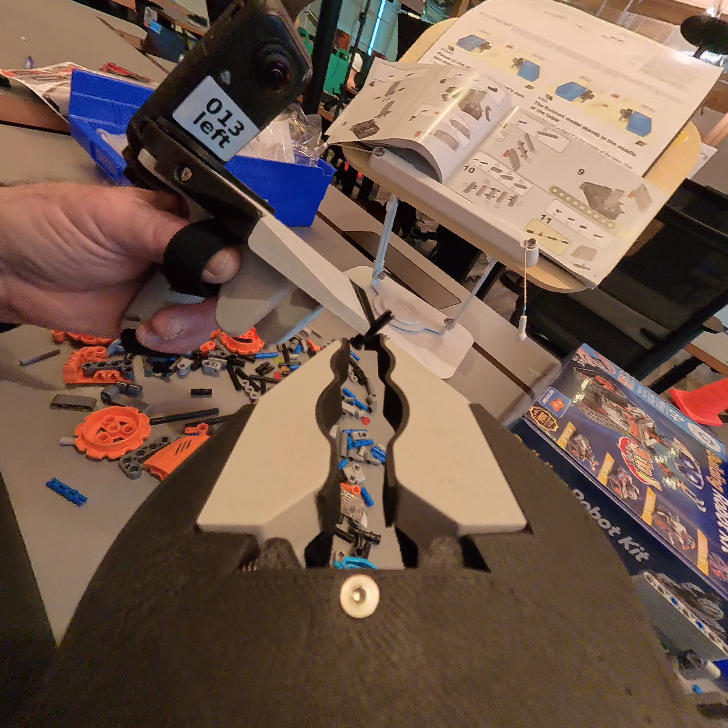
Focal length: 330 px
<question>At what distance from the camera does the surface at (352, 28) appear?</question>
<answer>4863 millimeters.</answer>
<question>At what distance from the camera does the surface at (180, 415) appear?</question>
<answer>247 millimeters.</answer>
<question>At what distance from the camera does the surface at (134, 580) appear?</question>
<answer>54 millimeters.</answer>
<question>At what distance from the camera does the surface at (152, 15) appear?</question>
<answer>3208 millimeters.</answer>
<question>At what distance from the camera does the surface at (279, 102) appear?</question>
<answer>196 millimeters.</answer>
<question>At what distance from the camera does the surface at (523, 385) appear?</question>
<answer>477 millimeters.</answer>
